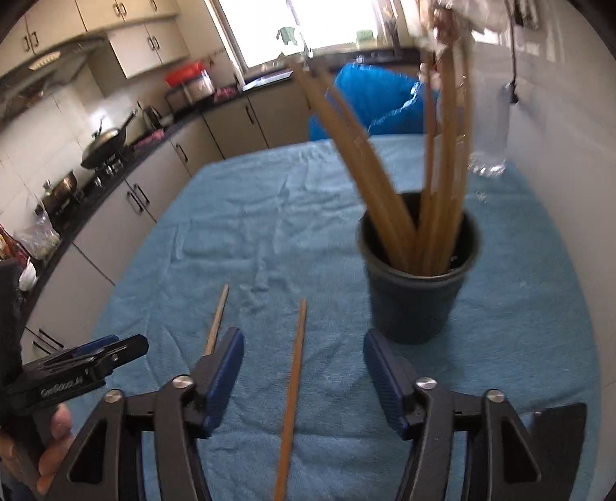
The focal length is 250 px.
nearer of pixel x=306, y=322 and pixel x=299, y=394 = pixel x=299, y=394
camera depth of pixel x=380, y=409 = 16.0 cm
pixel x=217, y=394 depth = 7.3 cm
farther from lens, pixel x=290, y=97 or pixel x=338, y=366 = pixel x=290, y=97
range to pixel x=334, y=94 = 14.5 cm
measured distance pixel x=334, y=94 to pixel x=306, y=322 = 19.6 cm
